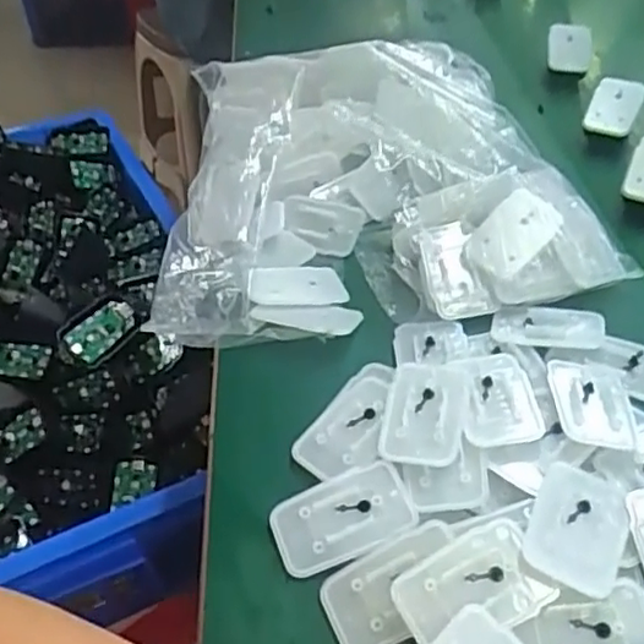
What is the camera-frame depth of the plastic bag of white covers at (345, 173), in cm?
55.4
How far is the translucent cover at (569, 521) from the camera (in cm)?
35.1
